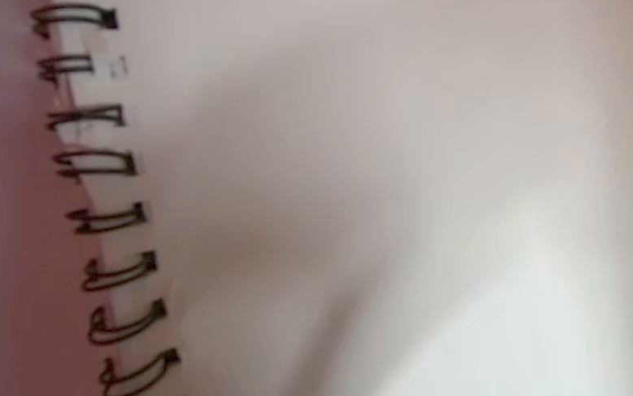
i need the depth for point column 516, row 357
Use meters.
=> 0.174 meters
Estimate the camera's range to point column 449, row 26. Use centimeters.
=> 17.8 centimeters
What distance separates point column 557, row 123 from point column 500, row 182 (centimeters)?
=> 3.1 centimeters
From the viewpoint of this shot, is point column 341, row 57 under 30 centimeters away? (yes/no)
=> yes
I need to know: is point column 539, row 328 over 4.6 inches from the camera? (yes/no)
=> yes
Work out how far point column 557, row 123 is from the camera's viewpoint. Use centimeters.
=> 17.8 centimeters
